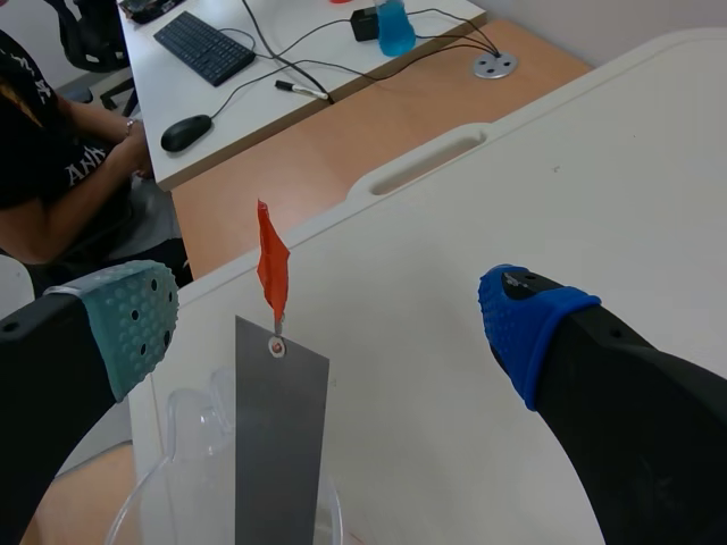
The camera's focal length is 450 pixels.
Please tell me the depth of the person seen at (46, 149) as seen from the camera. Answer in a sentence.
It's about 820 mm away.
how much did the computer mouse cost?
can't tell the mouse's price from a photo.
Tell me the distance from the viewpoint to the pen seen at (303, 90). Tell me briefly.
Close to 832 mm.
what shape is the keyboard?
a rectangle
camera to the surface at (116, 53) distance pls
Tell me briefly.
Close to 2110 mm.
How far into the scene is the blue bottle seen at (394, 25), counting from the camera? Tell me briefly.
Close to 799 mm.
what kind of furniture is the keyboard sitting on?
a white desk
